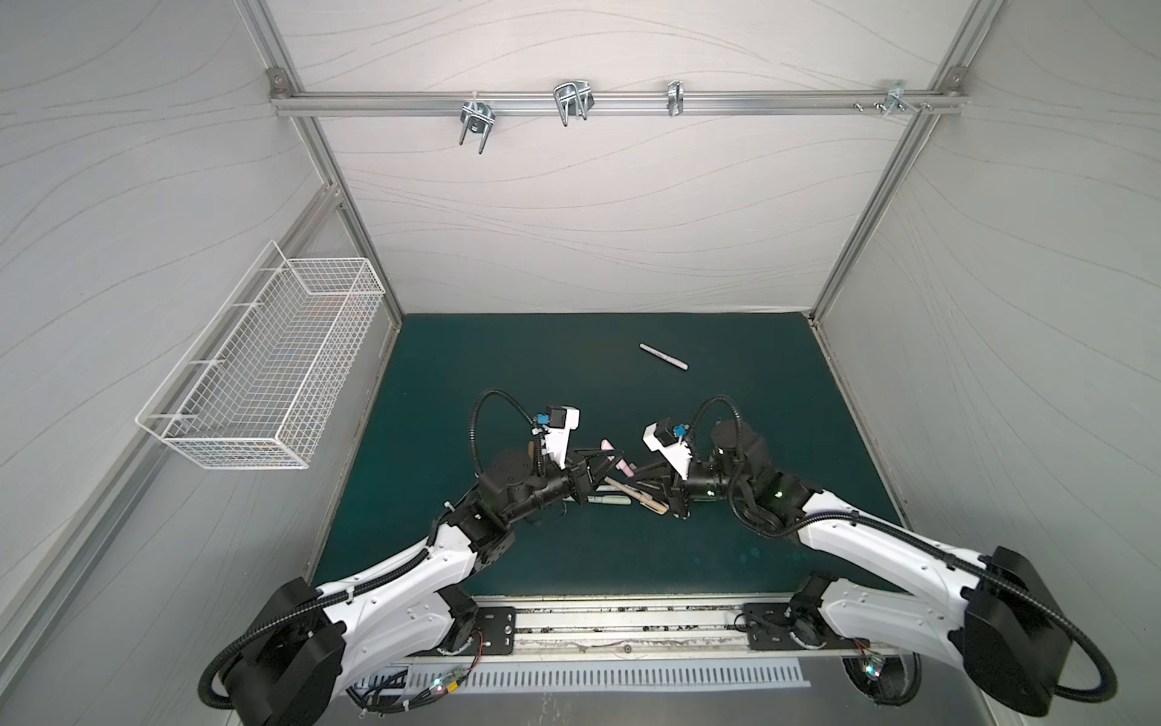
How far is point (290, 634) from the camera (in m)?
0.460
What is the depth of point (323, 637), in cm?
41.3
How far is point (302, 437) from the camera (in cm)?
59.6
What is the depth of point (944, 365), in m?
0.835
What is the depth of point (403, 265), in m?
1.143
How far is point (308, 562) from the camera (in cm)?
86.9
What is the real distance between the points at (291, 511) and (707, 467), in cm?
76.2
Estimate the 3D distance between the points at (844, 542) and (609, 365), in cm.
69.6
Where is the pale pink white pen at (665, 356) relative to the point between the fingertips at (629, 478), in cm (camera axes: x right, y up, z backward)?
12.7, 20.8, -40.0
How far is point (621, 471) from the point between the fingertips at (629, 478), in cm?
2.6
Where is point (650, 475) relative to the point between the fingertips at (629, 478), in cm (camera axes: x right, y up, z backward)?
3.0, 1.7, 4.2
